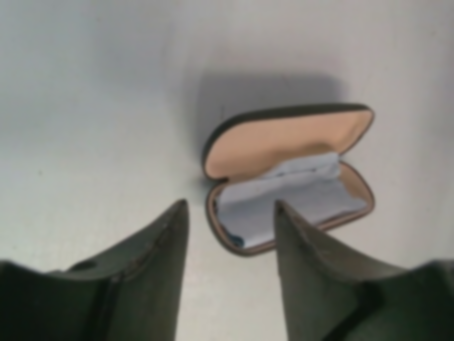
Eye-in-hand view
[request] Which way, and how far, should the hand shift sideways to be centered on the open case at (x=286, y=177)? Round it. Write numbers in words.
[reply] right five centimetres
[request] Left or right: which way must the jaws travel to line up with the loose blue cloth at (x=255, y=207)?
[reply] right
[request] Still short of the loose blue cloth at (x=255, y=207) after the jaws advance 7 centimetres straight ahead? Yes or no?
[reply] no
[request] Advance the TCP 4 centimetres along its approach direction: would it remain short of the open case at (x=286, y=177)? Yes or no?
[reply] yes
